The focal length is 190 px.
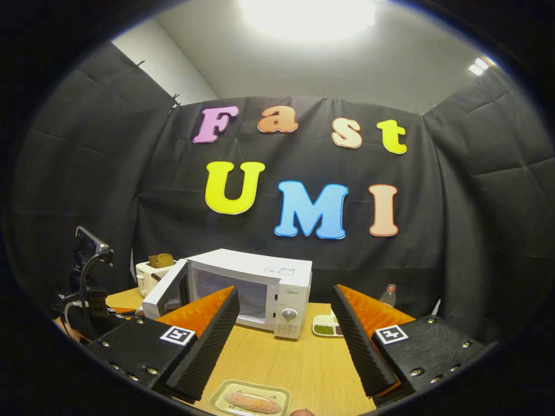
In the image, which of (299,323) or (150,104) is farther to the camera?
(150,104)

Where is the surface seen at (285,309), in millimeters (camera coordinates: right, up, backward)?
(19, -319, -438)

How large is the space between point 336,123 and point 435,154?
24.73 inches

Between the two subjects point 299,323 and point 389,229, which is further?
point 389,229

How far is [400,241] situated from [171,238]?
124.4 centimetres

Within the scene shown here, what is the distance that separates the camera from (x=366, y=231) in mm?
822

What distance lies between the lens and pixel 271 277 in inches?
18.52

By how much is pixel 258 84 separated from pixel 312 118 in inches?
69.21

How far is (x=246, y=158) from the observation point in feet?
3.166

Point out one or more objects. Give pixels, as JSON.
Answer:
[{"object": "table", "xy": [296, 364]}]

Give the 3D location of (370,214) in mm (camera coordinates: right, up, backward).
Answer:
(459, -36, -832)

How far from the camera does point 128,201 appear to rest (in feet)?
2.885

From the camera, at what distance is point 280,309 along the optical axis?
442mm

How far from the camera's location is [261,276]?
1.557 feet

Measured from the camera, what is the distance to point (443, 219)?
68.3 cm

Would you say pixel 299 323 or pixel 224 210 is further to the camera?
pixel 224 210

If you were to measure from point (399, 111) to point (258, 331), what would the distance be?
1533mm

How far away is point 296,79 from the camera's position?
183.5cm
